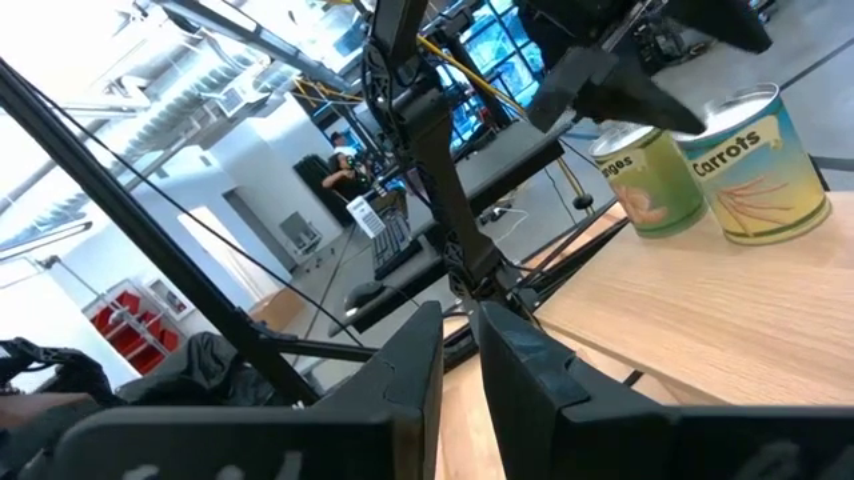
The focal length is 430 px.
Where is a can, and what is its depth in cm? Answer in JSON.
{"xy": [751, 168], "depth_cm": 29.5}
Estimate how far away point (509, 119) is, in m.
1.427
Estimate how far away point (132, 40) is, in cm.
348.7
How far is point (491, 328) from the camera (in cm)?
9.2
